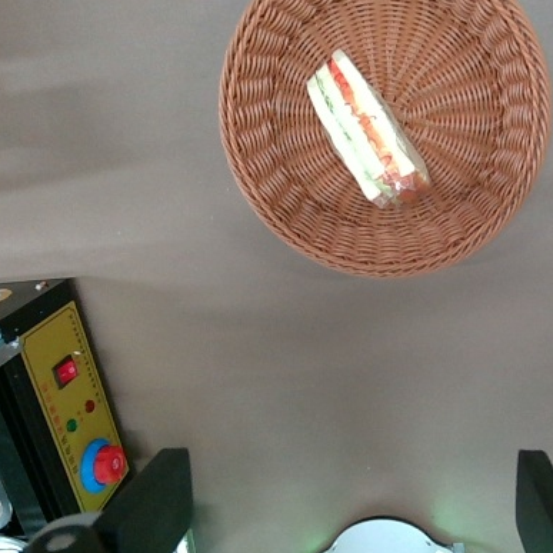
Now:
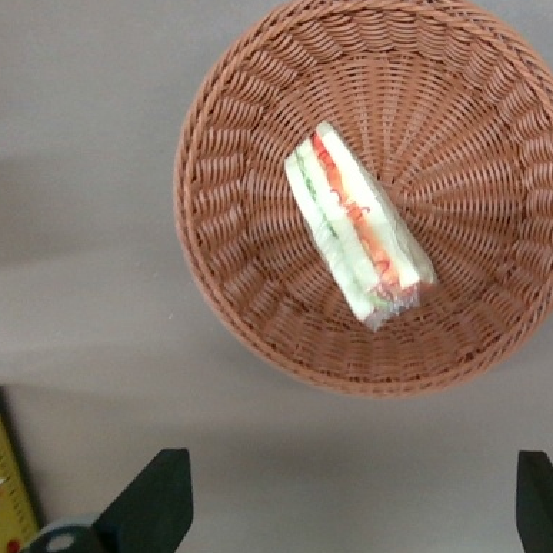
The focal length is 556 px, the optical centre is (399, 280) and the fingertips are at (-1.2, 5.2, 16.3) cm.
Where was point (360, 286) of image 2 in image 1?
[369, 175]
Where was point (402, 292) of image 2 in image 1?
[401, 179]
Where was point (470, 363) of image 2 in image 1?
[457, 248]
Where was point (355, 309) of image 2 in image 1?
[365, 193]
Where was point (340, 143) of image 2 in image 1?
[352, 67]
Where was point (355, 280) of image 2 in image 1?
[365, 171]
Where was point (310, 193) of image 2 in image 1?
[329, 107]
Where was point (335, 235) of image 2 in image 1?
[349, 138]
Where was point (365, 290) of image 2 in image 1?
[373, 178]
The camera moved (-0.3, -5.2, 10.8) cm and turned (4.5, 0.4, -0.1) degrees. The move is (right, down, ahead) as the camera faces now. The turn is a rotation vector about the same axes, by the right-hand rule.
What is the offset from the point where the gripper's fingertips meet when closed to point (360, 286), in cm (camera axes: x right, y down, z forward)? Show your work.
Same point in image 1: (369, 175)
Lens distortion: small
With the camera's turn undone = (369, 175) rotated by (-4.5, -0.4, 0.1) degrees = (366, 220)
Parallax in y = 220 - 286 = -66 px
Pixels from centre = 220 - 280 = -60 px
Depth = (focal length * move down - pixels from centre * move ahead) / parallax = (556 * (-5.2) - (-60) * 10.8) / (-66) = (-2891.2 - (-648)) / (-66) = -2243.2 / (-66) = 34.0 cm
Right of the camera = (x - centre x) * depth / focal length = (360 - 399) * 34.0 / 556 = -2.4 cm
Down from the camera = (y - centre y) * depth / focal length = (286 - 280) * 34.0 / 556 = 0.4 cm
From the fingertips = (right, down, depth) - fingertips = (-2.4, 0.4, 34.0) - (-1.2, 5.2, 16.3) = (-1.2, -4.8, 17.7) cm
Between the fingers? no
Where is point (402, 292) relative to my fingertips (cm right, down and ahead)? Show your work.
Same point in image 1: (401, 179)
Lens distortion: small
With the camera's turn undone = (401, 179) rotated by (-4.5, -0.4, 0.1) degrees = (397, 224)
Parallax in y = 224 - 292 = -68 px
Pixels from centre = 224 - 280 = -56 px
Depth = (focal length * move down - pixels from centre * move ahead) / parallax = (556 * (-5.2) - (-56) * 10.8) / (-68) = (-2891.2 - (-604.8)) / (-68) = -2286.4 / (-68) = 33.6 cm
Right of the camera = (x - centre x) * depth / focal length = (402 - 399) * 33.6 / 556 = 0.2 cm
Down from the camera = (y - centre y) * depth / focal length = (292 - 280) * 33.6 / 556 = 0.7 cm
From the fingertips = (right, down, depth) - fingertips = (0.2, 0.7, 33.6) - (-1.2, 5.2, 16.3) = (1.4, -4.5, 17.3) cm
Between the fingers? no
